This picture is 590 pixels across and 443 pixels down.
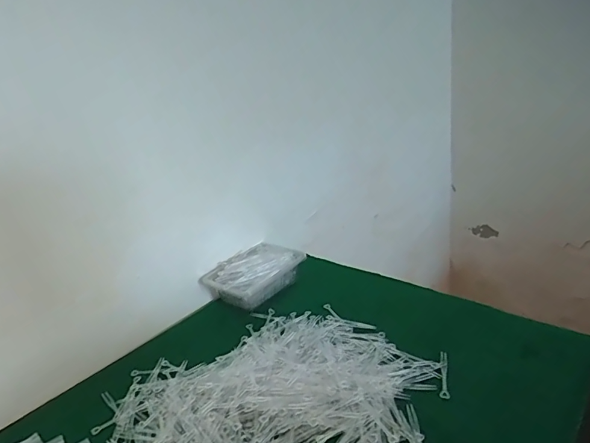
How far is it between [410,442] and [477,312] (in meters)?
0.267

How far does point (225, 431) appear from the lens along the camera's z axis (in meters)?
0.528

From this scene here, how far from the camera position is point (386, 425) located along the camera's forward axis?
20.01 inches

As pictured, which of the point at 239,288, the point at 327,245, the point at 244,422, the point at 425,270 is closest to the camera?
the point at 244,422

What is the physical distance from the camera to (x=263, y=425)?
52.7cm

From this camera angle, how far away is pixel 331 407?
0.530 metres

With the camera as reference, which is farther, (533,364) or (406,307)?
(406,307)

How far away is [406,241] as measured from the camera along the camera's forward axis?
1432 millimetres

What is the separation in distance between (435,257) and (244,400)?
48.58 inches

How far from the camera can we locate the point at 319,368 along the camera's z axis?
0.586 m

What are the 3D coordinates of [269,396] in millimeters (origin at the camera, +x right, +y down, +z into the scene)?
(-33, 227, 550)

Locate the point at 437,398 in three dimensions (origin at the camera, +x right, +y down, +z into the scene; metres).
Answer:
(0.183, 0.228, 0.546)

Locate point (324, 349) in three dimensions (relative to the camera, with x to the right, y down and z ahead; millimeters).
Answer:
(44, 190, 630)

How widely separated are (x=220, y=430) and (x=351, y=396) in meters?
0.169

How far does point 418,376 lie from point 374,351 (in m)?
0.072

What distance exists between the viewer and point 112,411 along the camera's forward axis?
0.592m

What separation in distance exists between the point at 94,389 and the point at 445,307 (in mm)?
562

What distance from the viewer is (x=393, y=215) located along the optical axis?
1.300 m

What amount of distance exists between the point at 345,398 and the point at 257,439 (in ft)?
0.389

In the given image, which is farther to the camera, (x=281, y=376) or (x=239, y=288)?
(x=239, y=288)

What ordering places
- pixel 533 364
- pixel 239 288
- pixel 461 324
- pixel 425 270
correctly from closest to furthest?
pixel 533 364 < pixel 461 324 < pixel 239 288 < pixel 425 270

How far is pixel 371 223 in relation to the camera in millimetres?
1214

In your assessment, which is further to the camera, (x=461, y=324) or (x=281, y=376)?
(x=461, y=324)
